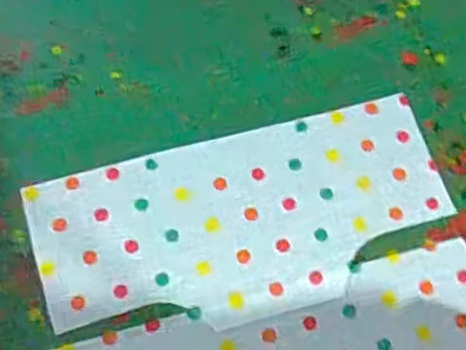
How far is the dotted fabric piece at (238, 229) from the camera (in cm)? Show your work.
Edges: (40, 279), (442, 180)
Physical span ~ 28.5 cm
Apparent span = sqrt((442 - 40)**2 + (279 - 180)**2) = 414 px
Focal length ~ 720 px
Depth = focal length * physical span / apparent span = 720 * 28.5 / 414 = 49.6 cm
